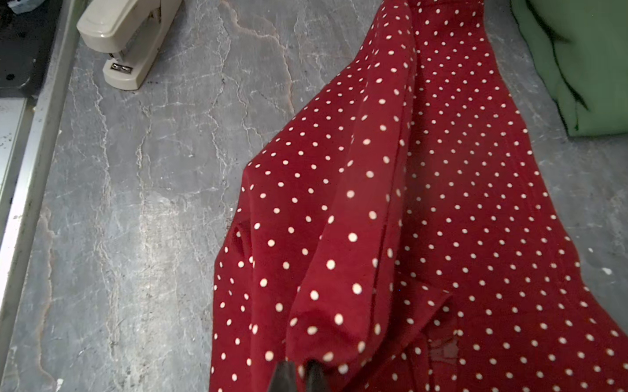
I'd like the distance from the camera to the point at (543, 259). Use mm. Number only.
210
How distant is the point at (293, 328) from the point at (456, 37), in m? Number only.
0.281
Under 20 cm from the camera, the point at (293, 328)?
yes
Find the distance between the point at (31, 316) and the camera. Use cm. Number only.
17.7
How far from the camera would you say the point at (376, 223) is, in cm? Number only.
13.4
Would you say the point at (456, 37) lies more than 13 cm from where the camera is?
yes
